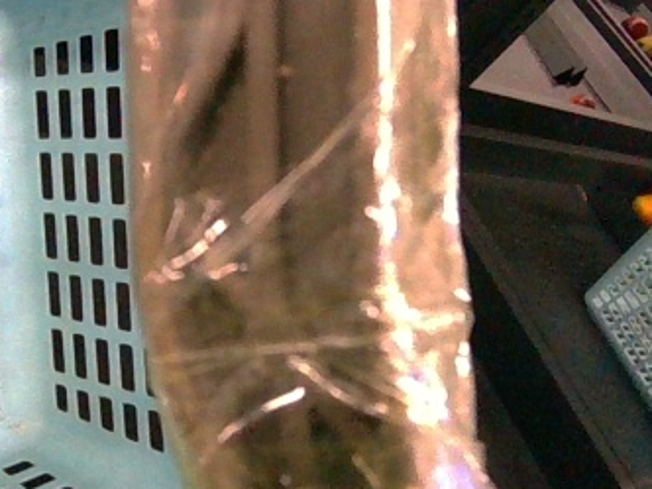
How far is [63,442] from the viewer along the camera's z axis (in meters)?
0.352

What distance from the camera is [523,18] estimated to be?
1.002 meters

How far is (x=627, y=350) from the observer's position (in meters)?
1.190

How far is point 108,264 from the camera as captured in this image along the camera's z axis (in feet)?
1.039

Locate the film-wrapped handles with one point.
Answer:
[303,250]

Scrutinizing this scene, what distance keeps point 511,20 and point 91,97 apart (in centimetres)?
78.7

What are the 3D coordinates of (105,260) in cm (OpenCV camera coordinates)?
(-9.2, 0.7, 31.8)

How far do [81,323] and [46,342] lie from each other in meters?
0.029

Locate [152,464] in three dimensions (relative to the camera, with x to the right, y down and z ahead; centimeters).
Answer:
(-7.3, 9.2, 32.1)

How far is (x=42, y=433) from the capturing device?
35.7cm

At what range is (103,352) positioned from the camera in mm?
329

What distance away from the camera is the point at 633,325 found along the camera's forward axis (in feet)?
3.885

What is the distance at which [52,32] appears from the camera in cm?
30.9
